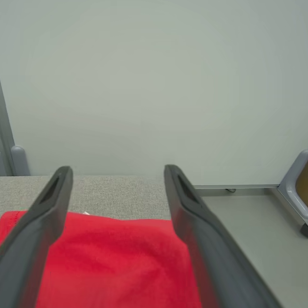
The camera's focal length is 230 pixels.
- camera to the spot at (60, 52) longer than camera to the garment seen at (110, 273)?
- Yes
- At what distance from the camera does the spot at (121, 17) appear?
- The camera is 45.5 centimeters from the spot at (121, 17).
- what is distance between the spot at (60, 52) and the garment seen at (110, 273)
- My estimate is 45.9 centimeters.
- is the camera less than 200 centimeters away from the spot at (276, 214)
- Yes
